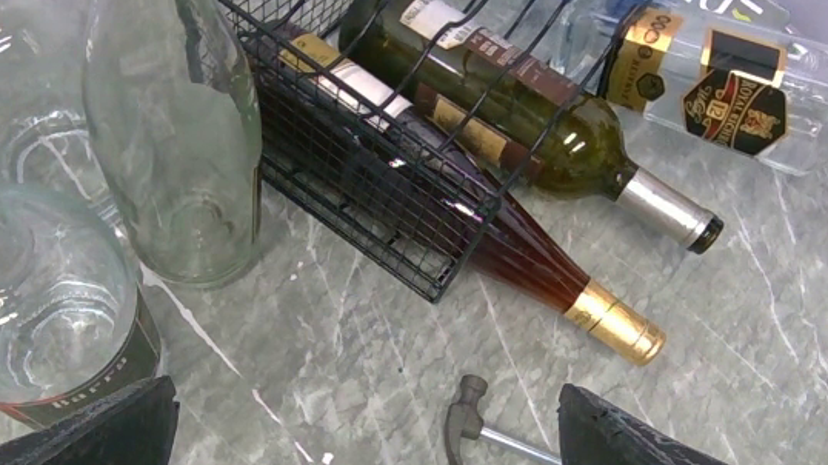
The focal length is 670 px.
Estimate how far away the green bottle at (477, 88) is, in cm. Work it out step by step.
Real size: about 28.9 cm
Edges: (349, 9), (716, 236)
Size in pixels = sqrt((716 - 349)^2 + (236 - 9)^2) = 432 px
Depth = focal length * real size / size in pixels = 670 * 28.9 / 432 = 44.8 cm
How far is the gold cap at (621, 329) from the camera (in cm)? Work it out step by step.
Real size: about 6.2 cm
Edges: (577, 297), (657, 355)
Size in pixels = sqrt((657 - 577)^2 + (355 - 297)^2) = 99 px
Depth = focal length * real size / size in pixels = 670 * 6.2 / 99 = 42.0 cm
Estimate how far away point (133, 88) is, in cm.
27.2
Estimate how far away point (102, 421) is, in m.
0.112
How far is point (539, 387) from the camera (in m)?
0.451
